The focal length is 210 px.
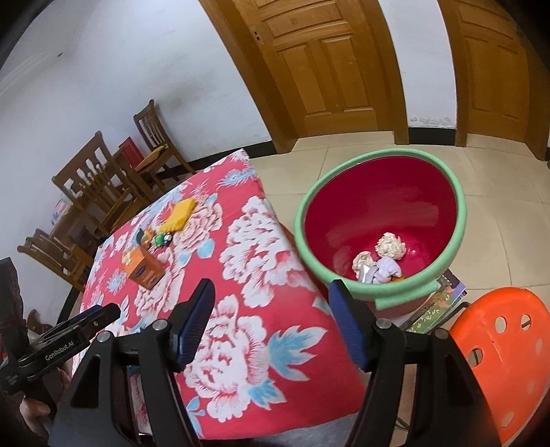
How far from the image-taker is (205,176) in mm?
492

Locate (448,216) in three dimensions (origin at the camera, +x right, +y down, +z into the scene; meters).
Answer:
(0.254, -0.017, 0.229)

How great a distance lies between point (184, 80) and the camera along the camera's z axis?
1.266 meters

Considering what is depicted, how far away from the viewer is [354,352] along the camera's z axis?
0.235 ft

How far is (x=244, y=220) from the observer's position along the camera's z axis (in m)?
0.311

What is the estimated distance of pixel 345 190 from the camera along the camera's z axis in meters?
0.365

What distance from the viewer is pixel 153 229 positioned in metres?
0.429

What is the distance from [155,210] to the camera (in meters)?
0.494

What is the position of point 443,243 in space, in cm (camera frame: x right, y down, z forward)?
(28.5, 2.6, 26.7)

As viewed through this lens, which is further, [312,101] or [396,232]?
[312,101]

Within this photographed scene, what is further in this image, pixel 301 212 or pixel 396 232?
pixel 396 232

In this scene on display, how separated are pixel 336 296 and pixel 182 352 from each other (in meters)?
0.078

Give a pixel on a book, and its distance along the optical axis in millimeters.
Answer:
(440, 302), 332 millimeters

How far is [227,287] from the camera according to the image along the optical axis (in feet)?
0.796

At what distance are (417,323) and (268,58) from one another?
1669mm

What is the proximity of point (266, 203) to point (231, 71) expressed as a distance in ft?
4.418

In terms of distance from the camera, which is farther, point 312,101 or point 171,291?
point 312,101

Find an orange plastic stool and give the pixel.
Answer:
(498, 351)

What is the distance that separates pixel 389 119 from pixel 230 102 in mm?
1172
